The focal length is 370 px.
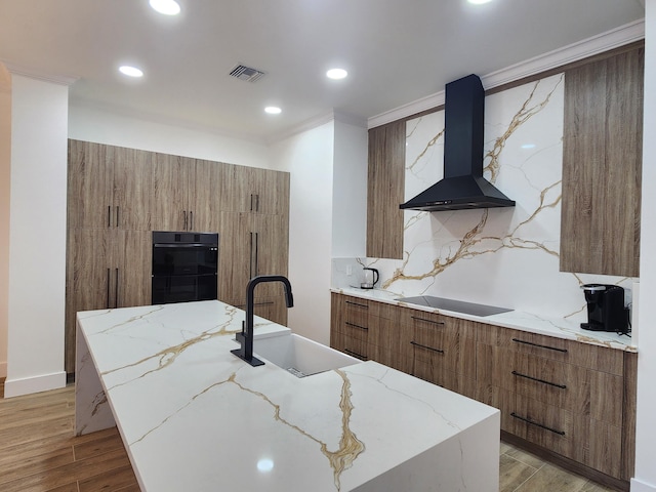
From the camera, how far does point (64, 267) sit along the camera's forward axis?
325 centimetres

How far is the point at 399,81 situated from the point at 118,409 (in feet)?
9.99

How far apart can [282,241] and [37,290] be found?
2.38 meters

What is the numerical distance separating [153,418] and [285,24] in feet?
7.48

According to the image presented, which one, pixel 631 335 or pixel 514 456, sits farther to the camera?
pixel 514 456

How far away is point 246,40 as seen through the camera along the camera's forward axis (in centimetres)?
253

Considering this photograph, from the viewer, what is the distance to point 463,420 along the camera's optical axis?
1053 mm

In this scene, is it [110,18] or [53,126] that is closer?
[110,18]

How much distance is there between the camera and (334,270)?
3967 mm

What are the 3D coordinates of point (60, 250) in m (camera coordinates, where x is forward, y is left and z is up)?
(3.24, 2.31, -0.04)

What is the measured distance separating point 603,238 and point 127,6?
10.6ft

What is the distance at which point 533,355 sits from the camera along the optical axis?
232 centimetres

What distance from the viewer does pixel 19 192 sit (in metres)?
3.06

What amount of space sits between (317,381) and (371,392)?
196 millimetres

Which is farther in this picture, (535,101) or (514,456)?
(535,101)

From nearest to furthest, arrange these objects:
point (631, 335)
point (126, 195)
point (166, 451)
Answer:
1. point (166, 451)
2. point (631, 335)
3. point (126, 195)

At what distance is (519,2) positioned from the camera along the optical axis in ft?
6.82

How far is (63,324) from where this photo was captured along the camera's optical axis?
3.28 meters

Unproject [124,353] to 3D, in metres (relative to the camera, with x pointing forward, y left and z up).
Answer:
(1.60, 0.87, -0.46)

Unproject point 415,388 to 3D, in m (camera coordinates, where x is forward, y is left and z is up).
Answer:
(1.28, -0.30, -0.49)

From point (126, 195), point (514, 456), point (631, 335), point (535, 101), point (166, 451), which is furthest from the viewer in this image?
point (126, 195)

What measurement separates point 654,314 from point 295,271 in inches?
130

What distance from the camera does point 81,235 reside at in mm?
3340
